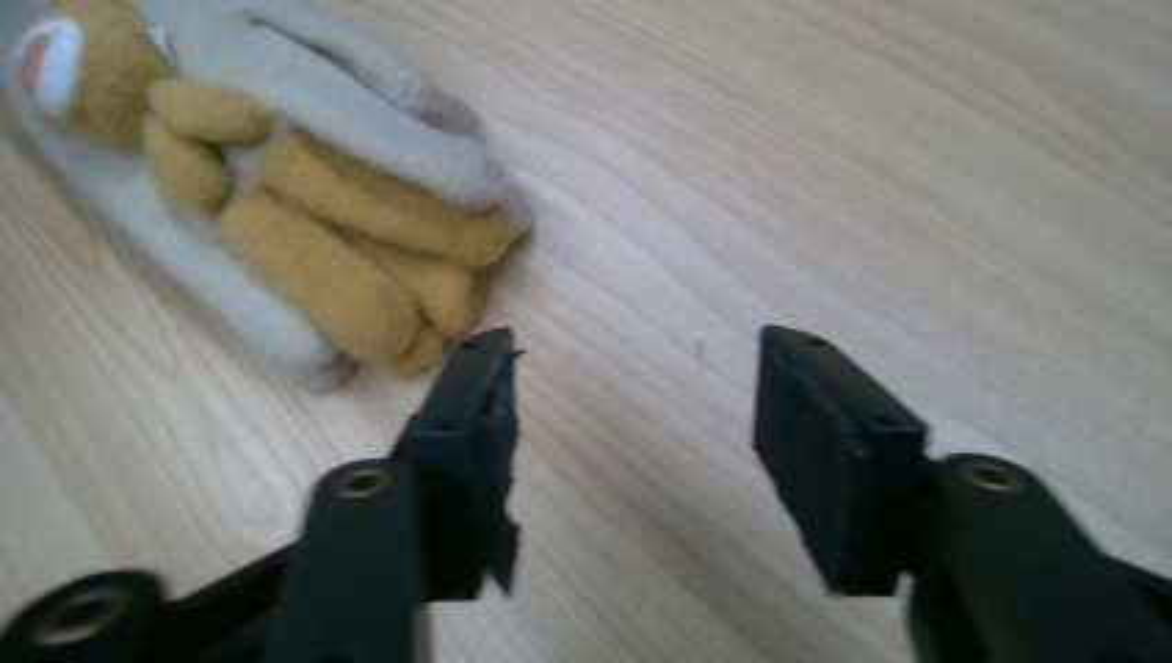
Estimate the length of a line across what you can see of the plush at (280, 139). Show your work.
Real span ≈ 8.4 cm
Opposite edges: (168, 267), (371, 37)
Span in pixels = √((371 − 168)² + (267 − 37)²) = 307 px
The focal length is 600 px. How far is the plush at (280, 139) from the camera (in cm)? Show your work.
Distance = focal length × real span ÷ span in pixels = 600 × 8.4 ÷ 307 = 16.4 cm
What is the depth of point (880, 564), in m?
0.072
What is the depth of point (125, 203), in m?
0.170
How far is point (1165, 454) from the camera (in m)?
0.138
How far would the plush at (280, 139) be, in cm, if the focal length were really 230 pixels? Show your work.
Distance = focal length × real span ÷ span in pixels = 230 × 8.4 ÷ 307 = 6.3 cm
